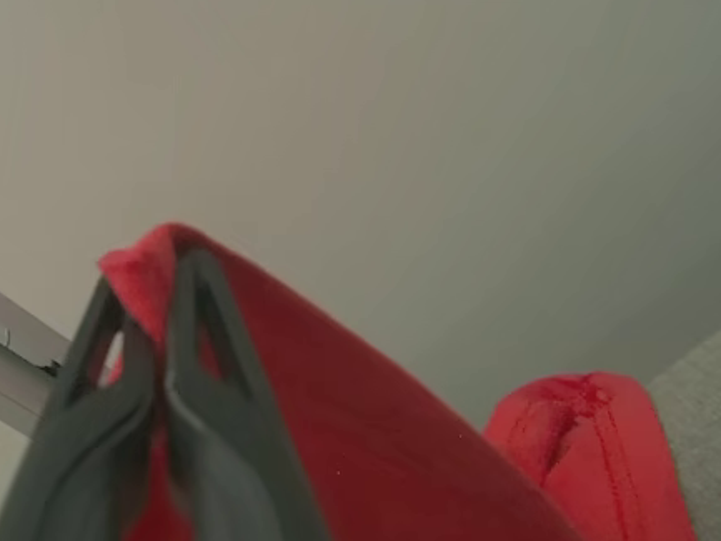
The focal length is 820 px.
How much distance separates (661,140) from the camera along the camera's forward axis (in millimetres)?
479

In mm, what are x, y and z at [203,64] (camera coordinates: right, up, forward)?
(-77, 103, 402)

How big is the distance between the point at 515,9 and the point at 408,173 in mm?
97

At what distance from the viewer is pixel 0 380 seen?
473 millimetres

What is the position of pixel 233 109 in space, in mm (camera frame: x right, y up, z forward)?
(-64, 83, 418)

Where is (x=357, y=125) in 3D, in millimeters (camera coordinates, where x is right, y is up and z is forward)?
(-2, 75, 435)

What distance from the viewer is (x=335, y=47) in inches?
16.14

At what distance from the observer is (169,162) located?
42.7cm

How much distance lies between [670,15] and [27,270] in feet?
1.171

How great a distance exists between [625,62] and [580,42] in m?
0.027

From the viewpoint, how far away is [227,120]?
42.0 centimetres

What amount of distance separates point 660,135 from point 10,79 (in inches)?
13.36

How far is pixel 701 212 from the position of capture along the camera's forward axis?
536 mm

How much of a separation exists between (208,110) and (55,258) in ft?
0.414

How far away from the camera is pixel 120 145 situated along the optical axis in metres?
0.416

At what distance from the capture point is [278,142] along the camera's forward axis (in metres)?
0.432

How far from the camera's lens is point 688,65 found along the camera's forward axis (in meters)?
0.452
